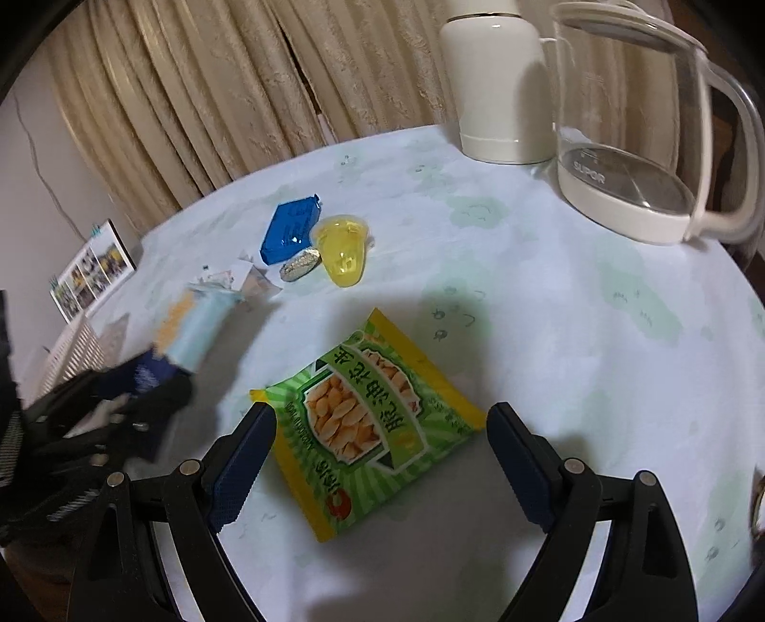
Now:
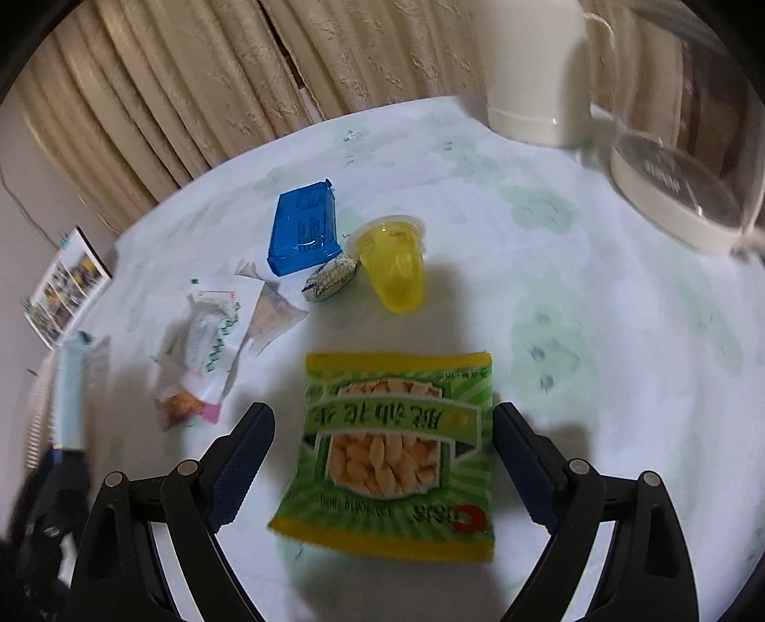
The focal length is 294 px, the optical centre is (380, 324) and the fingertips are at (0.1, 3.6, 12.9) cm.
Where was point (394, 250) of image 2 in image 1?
[343, 241]
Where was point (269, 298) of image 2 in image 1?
[255, 276]
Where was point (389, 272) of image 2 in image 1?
[338, 256]
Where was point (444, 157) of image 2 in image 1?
[413, 177]
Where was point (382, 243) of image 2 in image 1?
[334, 235]
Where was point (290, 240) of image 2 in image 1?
[278, 237]
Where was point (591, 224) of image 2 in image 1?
[516, 219]
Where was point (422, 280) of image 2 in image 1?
[363, 263]
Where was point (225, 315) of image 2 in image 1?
[223, 287]
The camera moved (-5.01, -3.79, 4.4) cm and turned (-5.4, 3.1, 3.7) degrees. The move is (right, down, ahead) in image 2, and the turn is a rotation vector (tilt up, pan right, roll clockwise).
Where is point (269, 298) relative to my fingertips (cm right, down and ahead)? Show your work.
Same point in image 1: (255, 276)
Lens distortion: too large to triangulate
Depth ≈ 17.1 cm
Right of the camera ≈ -6.8 cm
Down from the camera ≈ -1.6 cm
From the fingertips = (right, down, depth) - fingertips = (-6.8, -1.6, 17.1) - (0.1, 3.6, 12.9) = (-6.9, -5.2, 4.2) cm
Between the fingers? no
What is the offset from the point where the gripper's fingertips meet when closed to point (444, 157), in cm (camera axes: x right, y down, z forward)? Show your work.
Same point in image 1: (413, 177)
Lens distortion: too large to triangulate
Depth ≈ 24.1 cm
Right of the camera ≈ 6.0 cm
Down from the camera ≈ -15.8 cm
From the fingertips = (right, down, depth) - fingertips = (6.0, -15.8, 24.1) - (0.1, 3.6, 12.9) = (5.9, -19.4, 11.2) cm
Between the fingers? no
